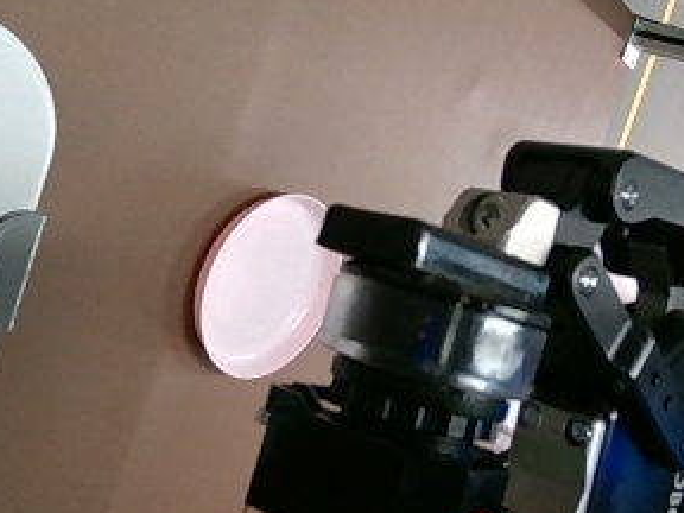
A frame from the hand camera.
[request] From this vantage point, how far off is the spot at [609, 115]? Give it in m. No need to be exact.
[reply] Approximately 1.41 metres
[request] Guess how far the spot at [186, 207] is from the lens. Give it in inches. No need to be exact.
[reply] Approximately 31 inches
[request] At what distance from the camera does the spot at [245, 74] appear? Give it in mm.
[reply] Approximately 796 millimetres
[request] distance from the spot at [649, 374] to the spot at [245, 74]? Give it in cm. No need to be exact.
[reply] Approximately 64 centimetres
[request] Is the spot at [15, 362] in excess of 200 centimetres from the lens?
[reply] No
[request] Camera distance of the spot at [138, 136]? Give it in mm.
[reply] Approximately 730 millimetres
